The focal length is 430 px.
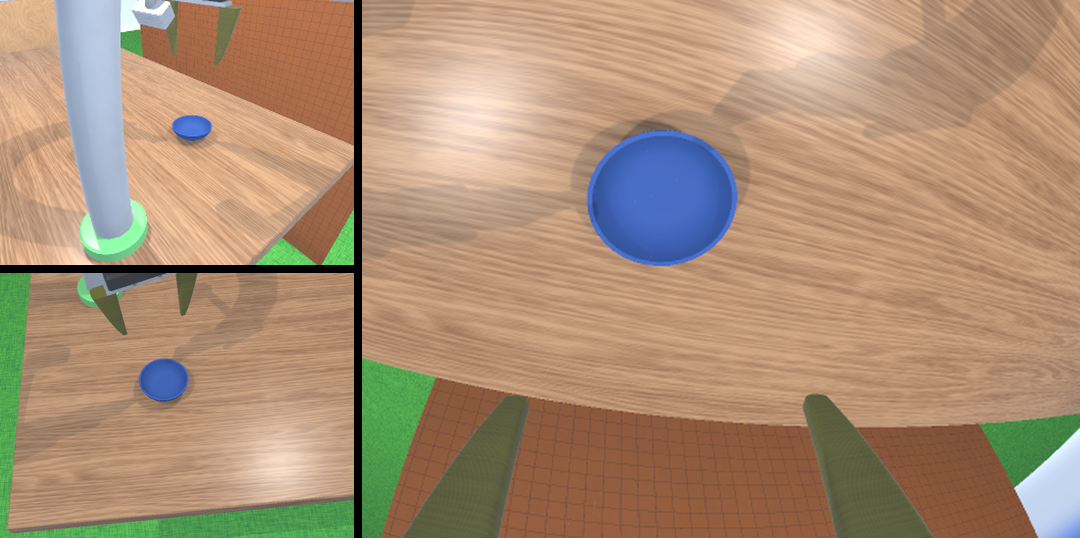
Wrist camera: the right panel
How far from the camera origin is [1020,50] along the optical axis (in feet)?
0.78

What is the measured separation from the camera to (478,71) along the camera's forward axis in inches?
7.79

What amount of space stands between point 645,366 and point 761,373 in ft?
0.34

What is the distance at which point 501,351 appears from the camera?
0.32 meters

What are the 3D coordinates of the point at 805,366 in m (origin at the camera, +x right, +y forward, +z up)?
(0.078, 0.380, -0.089)

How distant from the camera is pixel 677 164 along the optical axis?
9.83 inches

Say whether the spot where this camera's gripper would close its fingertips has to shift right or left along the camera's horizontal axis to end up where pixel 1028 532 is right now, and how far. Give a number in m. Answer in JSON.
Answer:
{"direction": "right", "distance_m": 0.774}

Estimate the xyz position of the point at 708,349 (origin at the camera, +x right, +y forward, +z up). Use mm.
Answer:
(-10, 346, -65)

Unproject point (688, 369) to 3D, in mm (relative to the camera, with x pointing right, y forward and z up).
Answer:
(-27, 358, -86)

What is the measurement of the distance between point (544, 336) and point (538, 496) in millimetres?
367

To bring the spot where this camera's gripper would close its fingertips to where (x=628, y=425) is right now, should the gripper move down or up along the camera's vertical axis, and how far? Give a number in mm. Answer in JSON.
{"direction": "down", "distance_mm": 229}

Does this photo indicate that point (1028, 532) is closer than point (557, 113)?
No

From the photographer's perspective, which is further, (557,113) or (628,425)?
(628,425)

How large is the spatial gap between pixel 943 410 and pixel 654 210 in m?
0.45

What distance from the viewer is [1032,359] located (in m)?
0.47

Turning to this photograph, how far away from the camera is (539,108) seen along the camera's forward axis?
0.716 feet

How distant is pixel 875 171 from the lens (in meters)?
0.28

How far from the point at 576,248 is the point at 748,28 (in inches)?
6.95

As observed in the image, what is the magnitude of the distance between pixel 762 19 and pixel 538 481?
2.074 ft

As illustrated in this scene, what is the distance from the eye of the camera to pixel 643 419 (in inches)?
28.03

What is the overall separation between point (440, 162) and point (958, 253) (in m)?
0.40

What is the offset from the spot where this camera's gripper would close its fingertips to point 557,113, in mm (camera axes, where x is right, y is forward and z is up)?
(-77, 104, 130)

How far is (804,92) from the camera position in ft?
0.79
